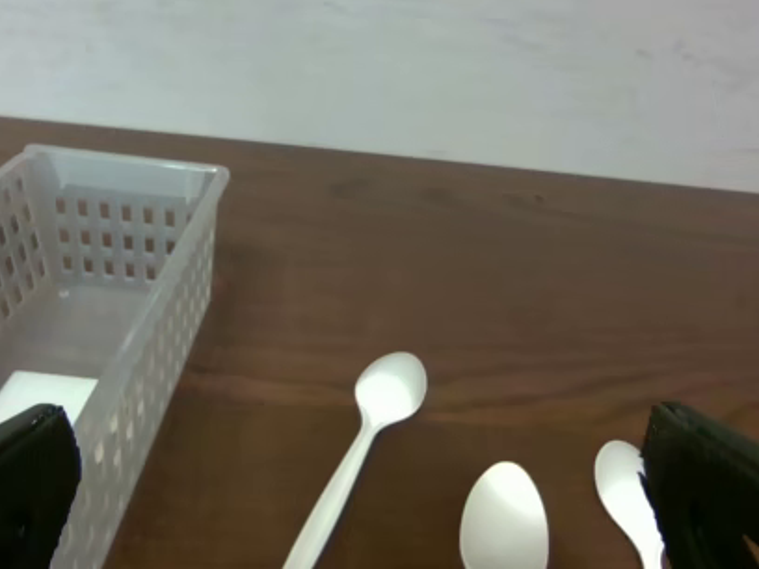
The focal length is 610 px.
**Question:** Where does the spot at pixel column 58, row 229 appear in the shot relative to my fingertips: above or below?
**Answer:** above

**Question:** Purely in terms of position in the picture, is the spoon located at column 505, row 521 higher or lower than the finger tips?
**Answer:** lower

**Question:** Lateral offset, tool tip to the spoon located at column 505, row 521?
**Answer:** 6.9 centimeters to the right

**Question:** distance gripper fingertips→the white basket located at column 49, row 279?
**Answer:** 34.3 centimeters

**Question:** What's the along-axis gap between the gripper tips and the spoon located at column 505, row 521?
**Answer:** 11.9 centimeters

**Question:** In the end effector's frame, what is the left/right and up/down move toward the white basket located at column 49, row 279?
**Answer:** 19.1 centimeters to the left / 11.5 centimeters down

